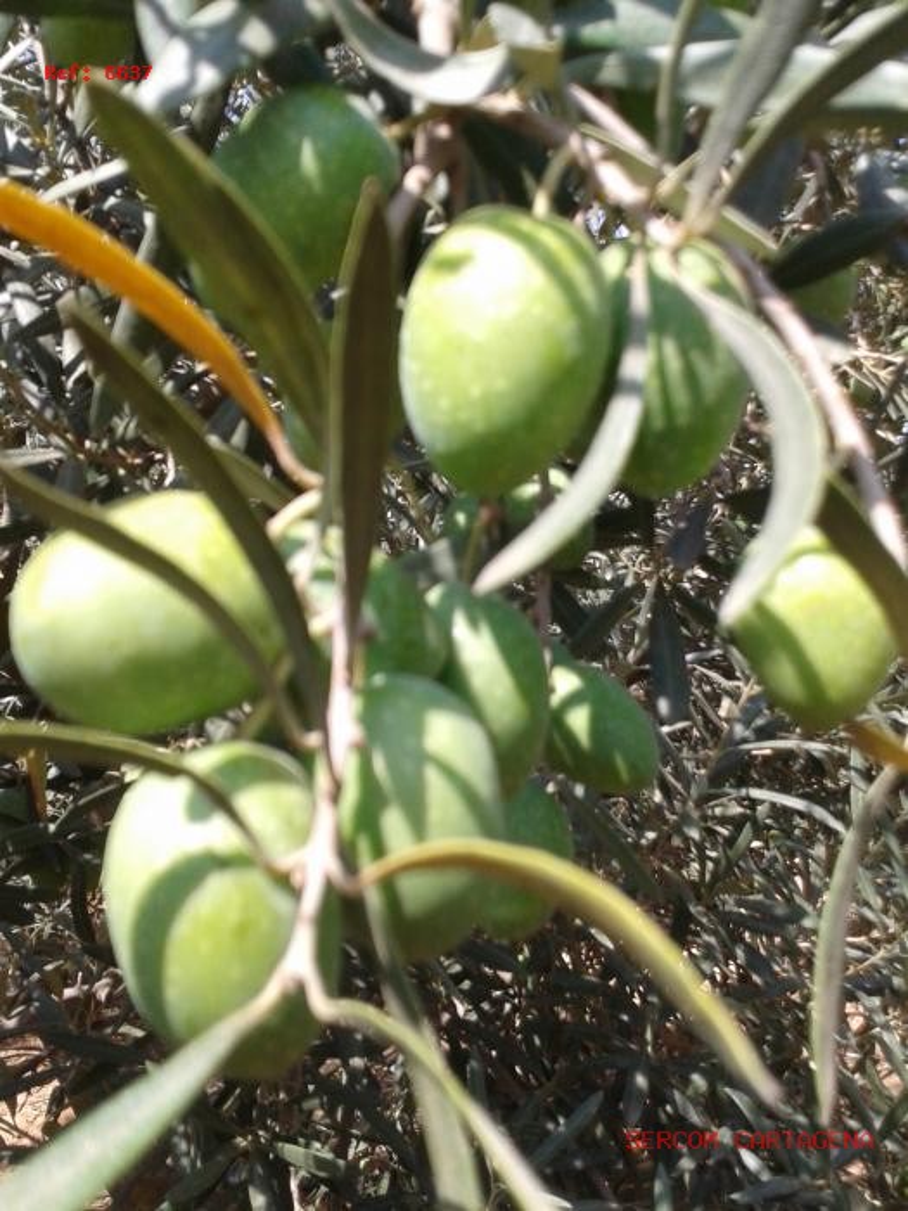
The actual length of the green olive located at x=213, y=900 is close to 2.6 cm.
The width of the green olive located at x=213, y=900 is 1.8 cm.
The depth of the green olive located at x=213, y=900 is 14.9 cm.
The narrow green leaf located at x=362, y=388 is at a depth of 14.2 cm.
